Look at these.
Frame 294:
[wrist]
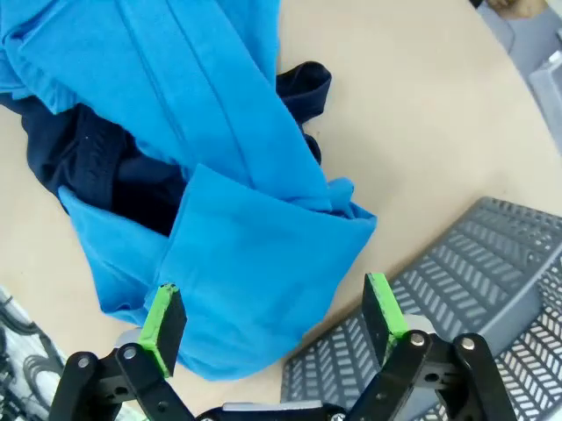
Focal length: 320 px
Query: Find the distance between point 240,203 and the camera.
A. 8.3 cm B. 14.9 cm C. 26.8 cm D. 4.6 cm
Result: B
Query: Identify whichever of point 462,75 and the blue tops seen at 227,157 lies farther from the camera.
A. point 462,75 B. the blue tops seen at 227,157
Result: A
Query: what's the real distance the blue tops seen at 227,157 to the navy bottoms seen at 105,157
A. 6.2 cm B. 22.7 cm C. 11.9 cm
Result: C
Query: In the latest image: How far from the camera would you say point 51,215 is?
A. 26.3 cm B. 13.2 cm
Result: A
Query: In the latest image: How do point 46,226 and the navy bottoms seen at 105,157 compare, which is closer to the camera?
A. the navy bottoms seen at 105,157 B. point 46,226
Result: A
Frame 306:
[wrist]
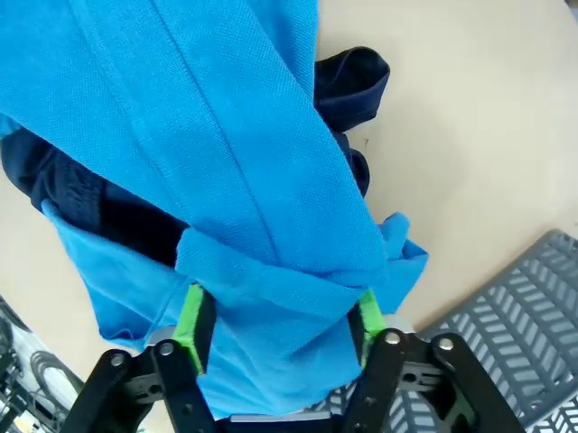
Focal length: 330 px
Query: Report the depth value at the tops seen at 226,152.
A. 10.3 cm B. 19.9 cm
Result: A
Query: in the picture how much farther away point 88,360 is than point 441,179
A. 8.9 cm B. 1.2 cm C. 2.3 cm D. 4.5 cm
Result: A
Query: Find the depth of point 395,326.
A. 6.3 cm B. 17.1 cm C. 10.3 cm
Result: C
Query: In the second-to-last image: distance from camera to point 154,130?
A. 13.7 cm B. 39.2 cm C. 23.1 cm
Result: A
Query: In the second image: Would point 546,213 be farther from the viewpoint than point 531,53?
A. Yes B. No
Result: A
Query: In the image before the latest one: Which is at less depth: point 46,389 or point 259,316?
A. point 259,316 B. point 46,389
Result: A
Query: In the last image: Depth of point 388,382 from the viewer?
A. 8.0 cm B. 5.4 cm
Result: A
